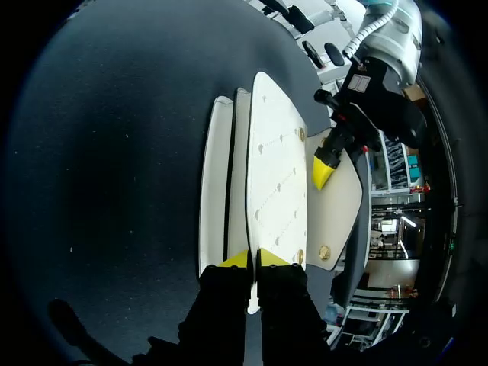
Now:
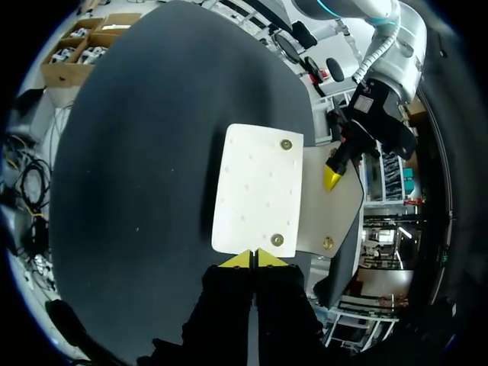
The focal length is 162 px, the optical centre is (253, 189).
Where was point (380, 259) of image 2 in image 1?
[384, 249]
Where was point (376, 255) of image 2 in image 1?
[380, 245]
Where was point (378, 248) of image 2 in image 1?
[382, 238]
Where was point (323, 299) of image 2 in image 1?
[338, 295]
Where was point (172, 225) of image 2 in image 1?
[129, 241]
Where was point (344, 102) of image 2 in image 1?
hidden
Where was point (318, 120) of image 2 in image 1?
hidden
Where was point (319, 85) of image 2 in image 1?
[318, 73]
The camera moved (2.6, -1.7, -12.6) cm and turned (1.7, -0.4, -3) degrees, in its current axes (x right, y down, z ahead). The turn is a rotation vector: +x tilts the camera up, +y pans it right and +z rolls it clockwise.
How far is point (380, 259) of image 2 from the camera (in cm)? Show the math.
Match in image 1: (384, 249)
Lens distortion: too large to triangulate
Depth ≈ 339.3 cm
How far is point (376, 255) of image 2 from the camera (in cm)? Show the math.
Match in image 1: (380, 245)
Lens distortion: too large to triangulate
Depth ≈ 353.4 cm
